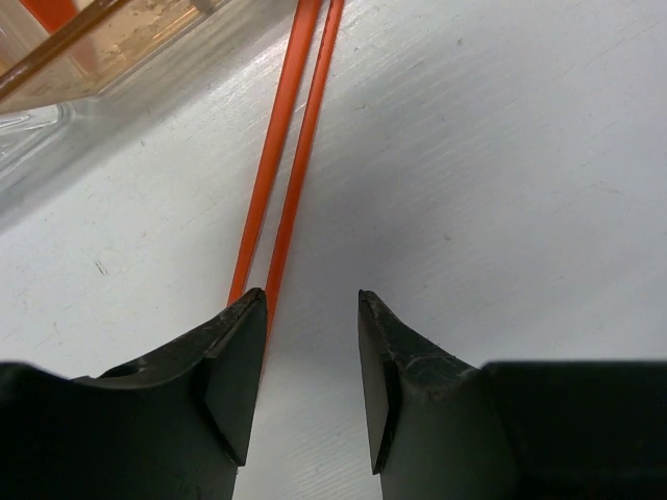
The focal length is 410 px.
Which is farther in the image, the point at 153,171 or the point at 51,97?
the point at 153,171

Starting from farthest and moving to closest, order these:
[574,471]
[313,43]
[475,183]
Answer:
[475,183], [313,43], [574,471]

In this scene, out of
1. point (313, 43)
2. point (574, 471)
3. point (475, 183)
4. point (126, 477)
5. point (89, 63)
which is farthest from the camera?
point (475, 183)

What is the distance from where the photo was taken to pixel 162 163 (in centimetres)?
15.1

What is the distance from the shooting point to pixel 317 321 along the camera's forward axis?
0.595 feet

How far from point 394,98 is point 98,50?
9.1 centimetres

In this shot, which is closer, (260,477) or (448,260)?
(448,260)

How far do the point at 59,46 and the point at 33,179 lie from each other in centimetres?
9.1

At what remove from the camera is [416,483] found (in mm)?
63

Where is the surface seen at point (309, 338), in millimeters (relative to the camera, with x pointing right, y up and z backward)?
(-7, -38, -185)

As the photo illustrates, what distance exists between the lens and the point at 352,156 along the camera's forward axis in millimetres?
151

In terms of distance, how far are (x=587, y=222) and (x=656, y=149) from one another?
1.35 inches

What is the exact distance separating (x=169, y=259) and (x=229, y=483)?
97mm

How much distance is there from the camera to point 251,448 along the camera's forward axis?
21.4 cm

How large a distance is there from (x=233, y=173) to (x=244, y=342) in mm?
71

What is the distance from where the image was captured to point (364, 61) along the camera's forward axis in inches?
5.42

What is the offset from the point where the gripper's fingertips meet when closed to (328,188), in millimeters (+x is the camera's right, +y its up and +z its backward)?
(7, 42, -6)

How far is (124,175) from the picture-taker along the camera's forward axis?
152mm

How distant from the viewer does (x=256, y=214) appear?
0.518 ft

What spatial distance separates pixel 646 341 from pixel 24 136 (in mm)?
276

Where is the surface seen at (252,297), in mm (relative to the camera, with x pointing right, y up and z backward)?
(-23, -14, -132)

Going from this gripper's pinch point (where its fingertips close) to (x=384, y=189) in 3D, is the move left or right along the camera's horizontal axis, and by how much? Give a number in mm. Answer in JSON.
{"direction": "right", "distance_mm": 28}

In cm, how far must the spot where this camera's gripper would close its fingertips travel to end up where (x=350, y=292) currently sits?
3.0

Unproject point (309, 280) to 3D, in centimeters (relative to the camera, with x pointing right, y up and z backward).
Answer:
(-0.7, -1.1, -17.3)

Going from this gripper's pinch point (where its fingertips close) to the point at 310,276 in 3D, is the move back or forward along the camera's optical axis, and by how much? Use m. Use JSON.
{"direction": "forward", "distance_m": 0.022}

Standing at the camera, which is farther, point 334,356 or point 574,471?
point 334,356

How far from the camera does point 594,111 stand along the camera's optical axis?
0.146 metres
